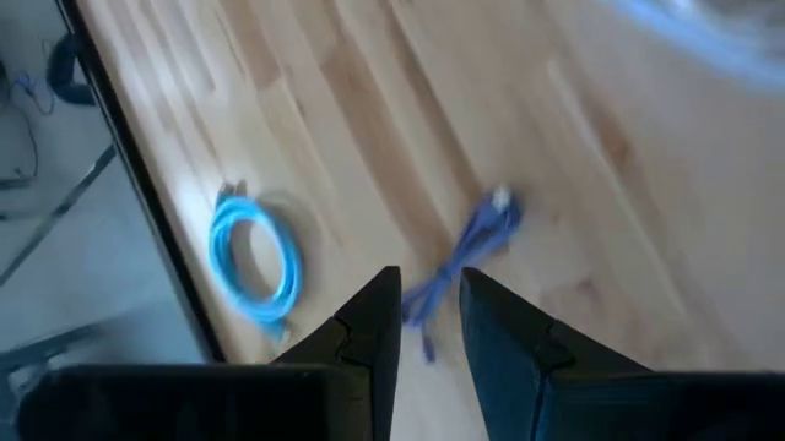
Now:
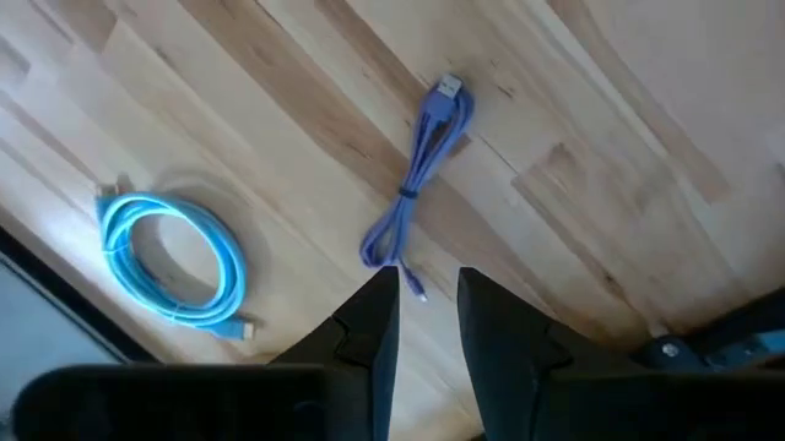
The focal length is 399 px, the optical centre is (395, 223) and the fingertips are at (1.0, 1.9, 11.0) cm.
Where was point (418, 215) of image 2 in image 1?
[449, 295]
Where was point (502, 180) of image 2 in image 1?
[531, 290]
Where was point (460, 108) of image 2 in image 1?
[506, 221]
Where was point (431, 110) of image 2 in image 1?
[483, 211]
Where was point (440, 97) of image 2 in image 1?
[492, 204]
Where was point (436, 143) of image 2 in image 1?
[478, 242]
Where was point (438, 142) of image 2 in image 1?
[480, 241]
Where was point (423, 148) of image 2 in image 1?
[467, 242]
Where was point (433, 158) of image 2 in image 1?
[475, 253]
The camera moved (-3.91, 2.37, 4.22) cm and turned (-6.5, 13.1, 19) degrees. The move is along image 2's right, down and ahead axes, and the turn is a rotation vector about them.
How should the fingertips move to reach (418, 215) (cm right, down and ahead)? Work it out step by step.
In image 1: (449, 295)
Lens distortion: small
Without the rotation = (449, 295) rotated by (6.5, -13.1, -19) degrees = (371, 243)
Parallax in x = 371 − 418 = -47 px
Pixels from centre = 371 − 395 = -24 px
Depth = (focal length × move right − pixels from centre × move ahead) ÷ parallax = (399 × (-3.91) − (-24) × 4.22) ÷ (-47) = (-1560.09 − (-101.28)) ÷ (-47) = -1458.81 ÷ (-47) = 31.0 cm
Right of the camera = (x − centre x) × depth ÷ focal length = (418 − 395) × 31.0 ÷ 399 = 1.8 cm
Down from the camera = (y − centre y) × depth ÷ focal length = (215 − 223) × 31.0 ÷ 399 = -0.6 cm
Offset = (right, down, depth) − fingertips = (1.8, -0.6, 31.0) − (1.0, 1.9, 11.0) = (0.8, -2.5, 20.0) cm
Between the fingers? no
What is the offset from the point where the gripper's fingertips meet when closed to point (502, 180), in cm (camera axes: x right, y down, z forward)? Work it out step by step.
In image 1: (531, 290)
Lens distortion: small
Without the rotation = (531, 290) rotated by (6.5, -13.1, -19) degrees = (442, 212)
Parallax in x = 442 − 502 = -60 px
Pixels from centre = 442 − 395 = 47 px
Depth = (focal length × move right − pixels from centre × move ahead) ÷ parallax = (399 × (-3.91) − 47 × 4.22) ÷ (-60) = (-1560.09 − 198.34) ÷ (-60) = -1758.43 ÷ (-60) = 29.3 cm
Right of the camera = (x − centre x) × depth ÷ focal length = (502 − 395) × 29.3 ÷ 399 = 7.9 cm
Down from the camera = (y − centre y) × depth ÷ focal length = (180 − 223) × 29.3 ÷ 399 = -3.2 cm
Offset = (right, down, depth) − fingertips = (7.9, -3.2, 29.3) − (1.0, 1.9, 11.0) = (6.9, -5.1, 18.3) cm
Between the fingers? no
